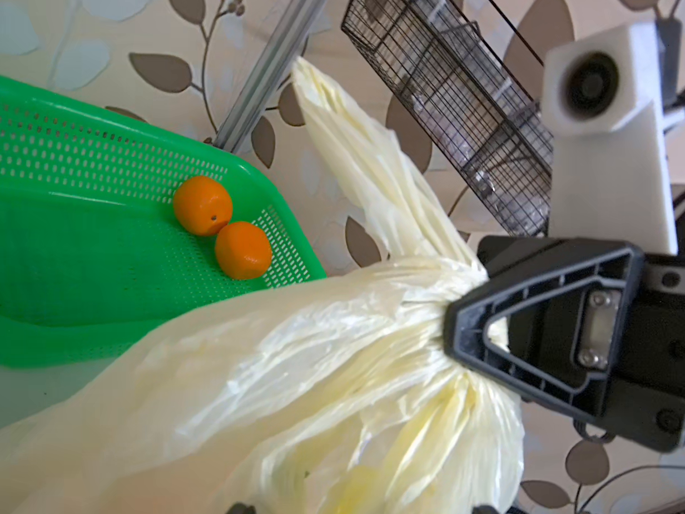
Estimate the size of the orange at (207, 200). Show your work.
Actual size ≈ 7.2 cm
Opposite edges: (183, 225), (222, 186)
Size in pixels = √((222 − 183)² + (225 − 186)²) = 55 px
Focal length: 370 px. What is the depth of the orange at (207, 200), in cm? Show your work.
Distance from the camera = focal length × actual size / size in pixels = 370 × 7.2 / 55 = 48.4 cm
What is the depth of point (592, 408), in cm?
15.0
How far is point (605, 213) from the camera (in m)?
0.16
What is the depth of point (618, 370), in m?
0.15
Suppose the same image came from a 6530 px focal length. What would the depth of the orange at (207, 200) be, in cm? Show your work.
Distance from the camera = focal length × actual size / size in pixels = 6530 × 7.2 / 55 = 854.8 cm
